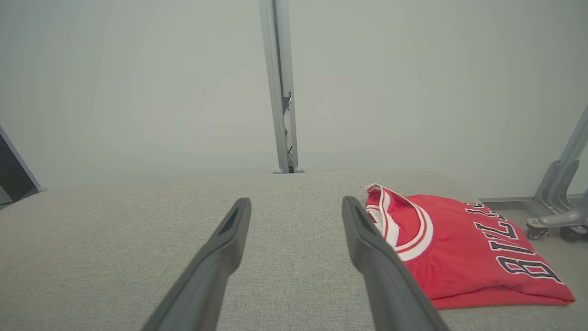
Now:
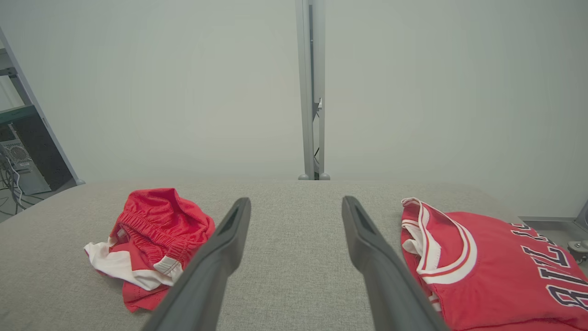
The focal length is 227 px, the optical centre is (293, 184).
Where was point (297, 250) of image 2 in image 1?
[266, 241]
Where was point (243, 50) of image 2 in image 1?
[208, 45]
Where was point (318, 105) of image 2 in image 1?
[288, 99]
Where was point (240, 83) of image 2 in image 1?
[207, 79]
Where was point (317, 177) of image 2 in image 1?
[291, 171]
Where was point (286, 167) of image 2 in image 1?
[260, 162]
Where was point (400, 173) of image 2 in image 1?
[371, 163]
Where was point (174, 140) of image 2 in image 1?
[141, 140]
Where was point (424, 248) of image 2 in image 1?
[383, 229]
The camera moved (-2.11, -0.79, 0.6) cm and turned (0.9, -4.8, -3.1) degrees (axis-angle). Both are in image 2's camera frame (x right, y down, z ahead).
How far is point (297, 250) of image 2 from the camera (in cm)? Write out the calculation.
Match in image 1: (266, 241)
Lens distortion: small
Corrected for the turn = (266, 241) rotated by (-0.9, 4.8, 3.1) degrees = (282, 243)
Shift in x = 282 - 297 = -15 px
Pixels from centre = 282 - 293 = -11 px
Depth = (focal length · move right - pixels from centre · move ahead) / shift = (227 · (-2.11) - (-11) · 0.6) / (-15) = (-478.97 - (-6.6)) / (-15) = -472.37 / (-15) = 31.5 cm
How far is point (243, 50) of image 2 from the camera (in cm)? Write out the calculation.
Match in image 1: (208, 45)
Lens distortion: small
Corrected for the turn = (208, 45) rotated by (-0.9, 4.8, 3.1) degrees = (237, 50)
Shift in x = 237 - 243 = -6 px, too small to triangulate
Estimated depth ≈ 65.0 cm
